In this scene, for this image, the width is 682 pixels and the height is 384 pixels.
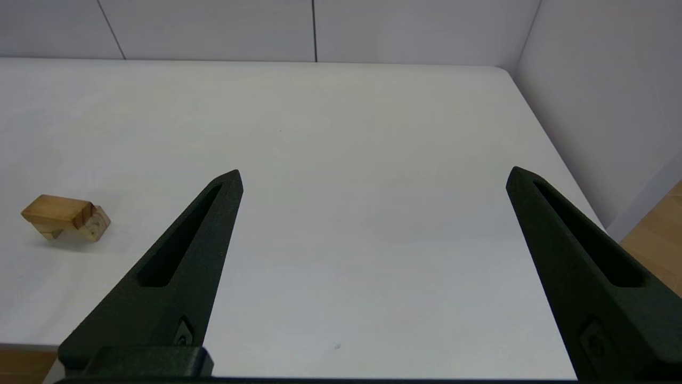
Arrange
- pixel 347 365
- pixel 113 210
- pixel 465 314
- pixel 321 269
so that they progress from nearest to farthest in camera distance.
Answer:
pixel 347 365
pixel 465 314
pixel 321 269
pixel 113 210

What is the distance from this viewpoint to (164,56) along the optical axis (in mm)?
708

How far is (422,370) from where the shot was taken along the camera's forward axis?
287 millimetres

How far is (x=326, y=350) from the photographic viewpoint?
29.9 centimetres

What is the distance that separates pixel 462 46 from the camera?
0.669 meters

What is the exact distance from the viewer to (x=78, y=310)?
32.6 centimetres

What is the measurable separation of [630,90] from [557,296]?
0.438 meters

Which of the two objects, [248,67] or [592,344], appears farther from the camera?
[248,67]

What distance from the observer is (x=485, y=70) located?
71.2 cm

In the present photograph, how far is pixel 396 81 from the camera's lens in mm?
677

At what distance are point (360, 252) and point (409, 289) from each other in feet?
0.215

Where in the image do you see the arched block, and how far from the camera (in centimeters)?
[50,231], 37.5 centimeters

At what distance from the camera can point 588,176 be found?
46.6 centimetres

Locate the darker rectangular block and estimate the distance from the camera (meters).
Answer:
[56,209], 0.358 meters

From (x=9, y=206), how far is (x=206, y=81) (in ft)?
1.234

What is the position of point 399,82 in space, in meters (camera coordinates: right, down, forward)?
(0.113, -0.219, 0.673)

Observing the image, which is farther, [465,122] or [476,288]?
[465,122]

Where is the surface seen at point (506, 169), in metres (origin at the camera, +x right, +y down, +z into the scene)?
(0.229, -0.035, 0.478)

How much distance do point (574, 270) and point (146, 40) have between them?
819 mm
